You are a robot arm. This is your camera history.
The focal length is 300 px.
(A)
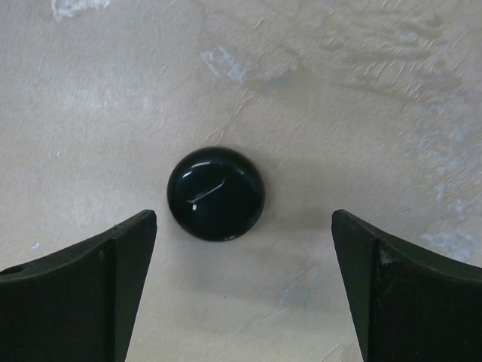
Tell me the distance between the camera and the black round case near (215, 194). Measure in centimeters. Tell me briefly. Roughly 14.4 cm from the viewpoint.
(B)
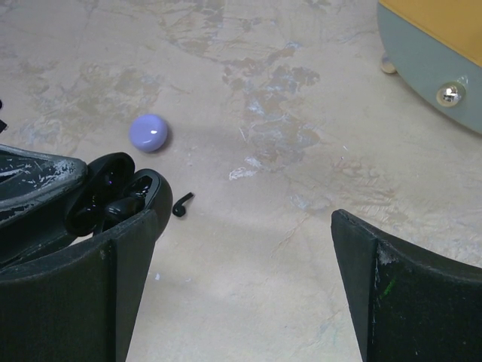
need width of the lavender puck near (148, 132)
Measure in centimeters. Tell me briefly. My estimate is 4.8 cm.
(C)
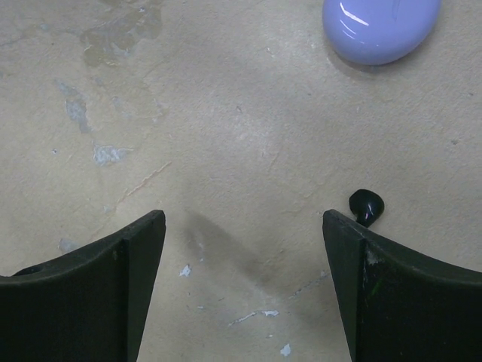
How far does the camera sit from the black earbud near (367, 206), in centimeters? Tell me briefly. 14.0 cm from the camera.
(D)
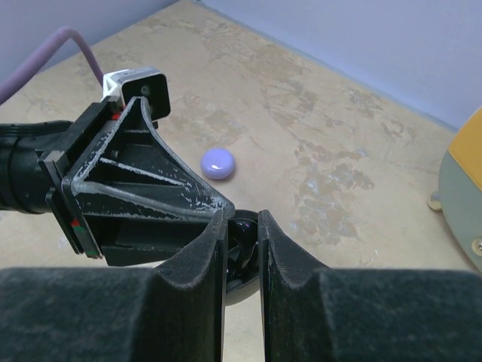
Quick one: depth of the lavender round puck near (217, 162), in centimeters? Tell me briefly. Somewhere near 42.1 cm.
